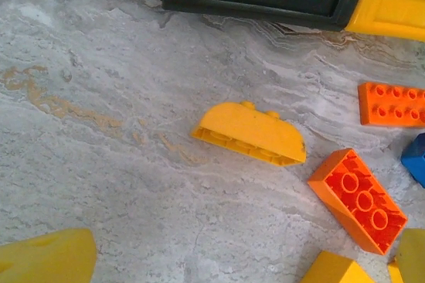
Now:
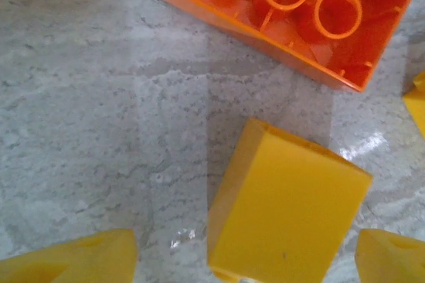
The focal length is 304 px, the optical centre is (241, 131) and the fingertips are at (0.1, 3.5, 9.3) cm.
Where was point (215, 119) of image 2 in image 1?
[307, 245]
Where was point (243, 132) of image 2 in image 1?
[319, 257]
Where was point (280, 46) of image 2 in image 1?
[359, 225]
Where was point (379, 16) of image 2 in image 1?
[394, 225]
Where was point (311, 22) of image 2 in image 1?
[370, 219]
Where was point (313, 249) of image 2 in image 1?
out of view
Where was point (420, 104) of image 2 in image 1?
[396, 270]
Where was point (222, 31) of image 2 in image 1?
[324, 205]
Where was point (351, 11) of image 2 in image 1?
[384, 220]
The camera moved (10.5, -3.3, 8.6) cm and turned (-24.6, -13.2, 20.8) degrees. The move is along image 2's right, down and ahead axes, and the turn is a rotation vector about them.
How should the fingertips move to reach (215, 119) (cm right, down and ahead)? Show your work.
Match in image 1: (307, 245)
Lens distortion: small
With the camera's turn undone = (307, 245) rotated by (24.6, 13.2, -20.8) degrees = (395, 71)
Disparity in x = 395 - 215 = 180 px
Pixels from centre = 395 - 241 = 154 px
Depth = (focal length * move right - pixels from centre * move ahead) / disparity = (304 * 10.5 - 154 * 8.6) / 180 = (3192 - 1324.4) / 180 = 1867.6 / 180 = 10.4 cm
Right of the camera = (x - centre x) * depth / focal length = (215 - 241) * 10.4 / 304 = -0.9 cm
Down from the camera = (y - centre y) * depth / focal length = (119 - 131) * 10.4 / 304 = -0.4 cm
From the fingertips = (right, down, depth) - fingertips = (-0.9, -0.4, 10.4) - (0.1, 3.5, 9.3) = (-1.0, -3.9, 1.1) cm
Between the fingers? no
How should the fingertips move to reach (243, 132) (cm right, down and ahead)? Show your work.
Match in image 1: (319, 257)
Lens distortion: small
With the camera's turn undone = (319, 257) rotated by (24.6, 13.2, -20.8) degrees = (411, 78)
Disparity in x = 411 - 243 = 168 px
Pixels from centre = 411 - 241 = 170 px
Depth = (focal length * move right - pixels from centre * move ahead) / disparity = (304 * 10.5 - 170 * 8.6) / 168 = (3192 - 1462) / 168 = 1730 / 168 = 10.3 cm
Right of the camera = (x - centre x) * depth / focal length = (243 - 241) * 10.3 / 304 = 0.1 cm
Down from the camera = (y - centre y) * depth / focal length = (132 - 131) * 10.3 / 304 = 0.0 cm
From the fingertips = (right, down, depth) - fingertips = (0.1, 0.0, 10.3) - (0.1, 3.5, 9.3) = (0.0, -3.5, 1.0) cm
Between the fingers? no
